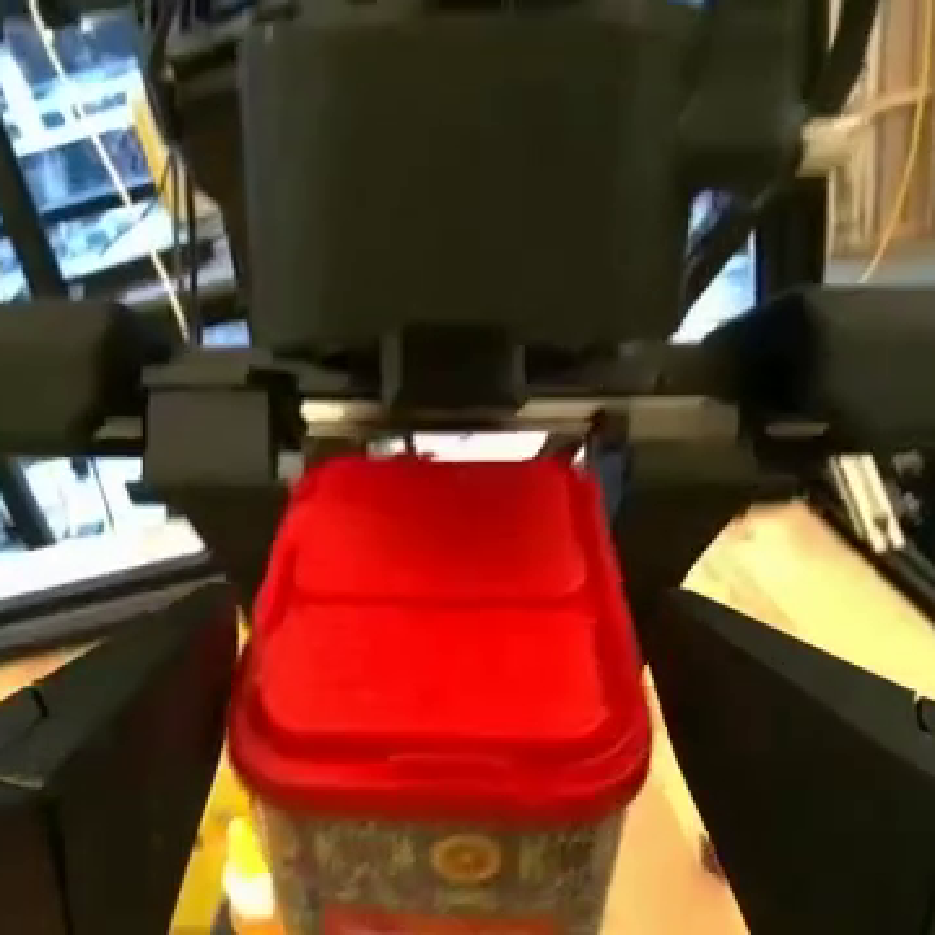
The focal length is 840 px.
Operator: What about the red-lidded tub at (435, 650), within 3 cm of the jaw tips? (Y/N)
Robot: Y
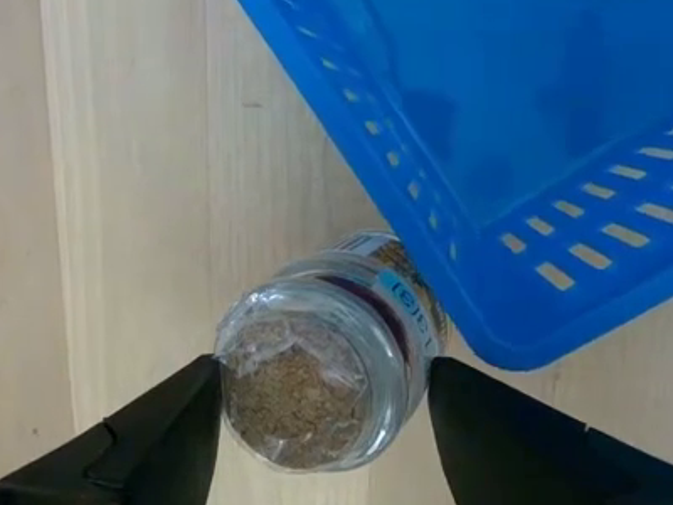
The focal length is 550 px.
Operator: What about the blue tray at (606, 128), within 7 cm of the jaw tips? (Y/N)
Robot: N
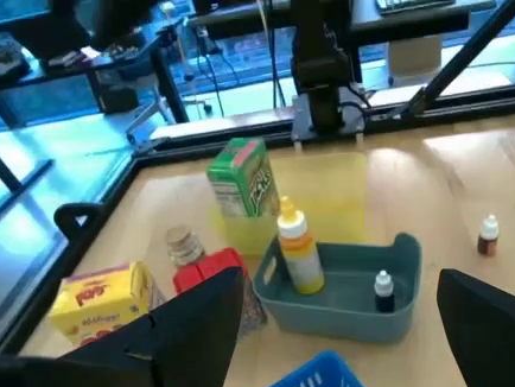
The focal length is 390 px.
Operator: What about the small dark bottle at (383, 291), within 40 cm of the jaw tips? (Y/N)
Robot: Y
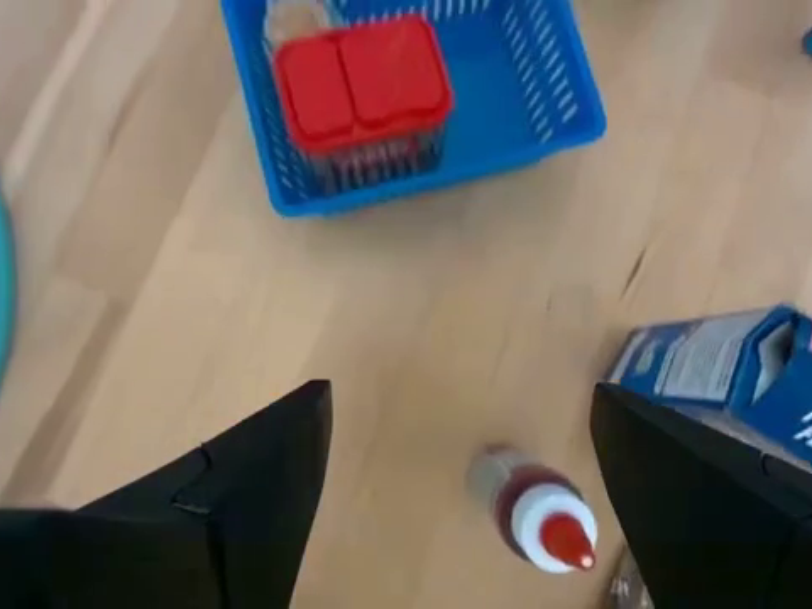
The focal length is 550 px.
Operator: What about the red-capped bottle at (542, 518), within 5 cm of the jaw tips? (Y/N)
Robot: N
